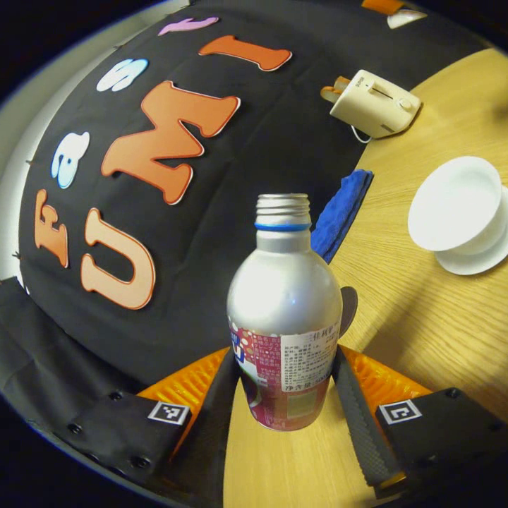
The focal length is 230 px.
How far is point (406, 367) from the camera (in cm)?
15.0
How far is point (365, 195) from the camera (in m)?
0.446
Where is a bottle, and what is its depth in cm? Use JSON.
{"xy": [284, 300], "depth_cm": 9.5}
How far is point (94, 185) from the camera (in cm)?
49.9
